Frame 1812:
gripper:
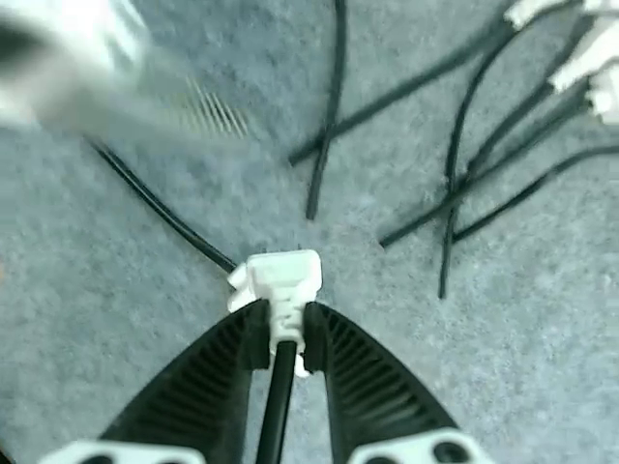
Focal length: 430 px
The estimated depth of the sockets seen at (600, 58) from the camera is 8.6 inches.
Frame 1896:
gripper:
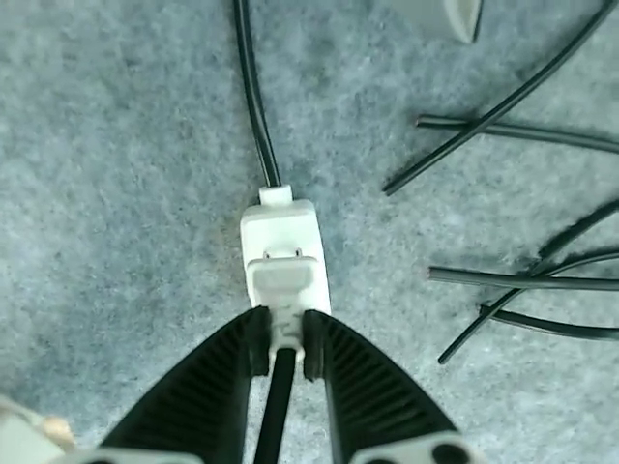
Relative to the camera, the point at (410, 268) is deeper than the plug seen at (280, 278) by 1.8 inches.
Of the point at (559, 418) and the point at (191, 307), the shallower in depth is the point at (191, 307).
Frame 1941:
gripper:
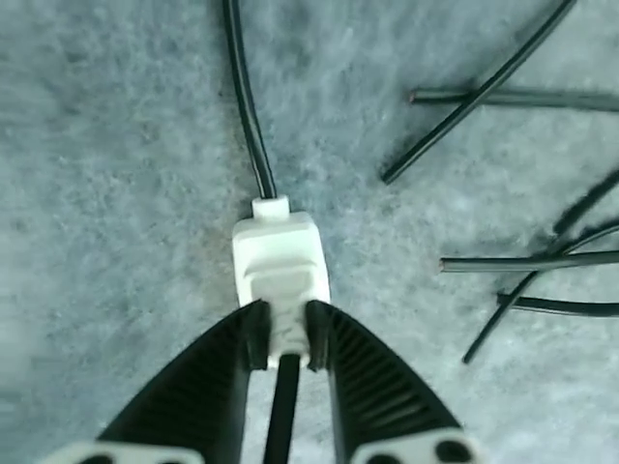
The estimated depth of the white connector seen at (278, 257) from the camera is 4.5 inches.
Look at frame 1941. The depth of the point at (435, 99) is 4.3 inches.
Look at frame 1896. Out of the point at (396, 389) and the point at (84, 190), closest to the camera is the point at (396, 389).
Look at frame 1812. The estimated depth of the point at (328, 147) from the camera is 8.2 inches.
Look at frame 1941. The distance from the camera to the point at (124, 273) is 5.0 inches.
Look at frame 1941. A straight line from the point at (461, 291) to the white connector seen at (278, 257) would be 2.3 inches long.
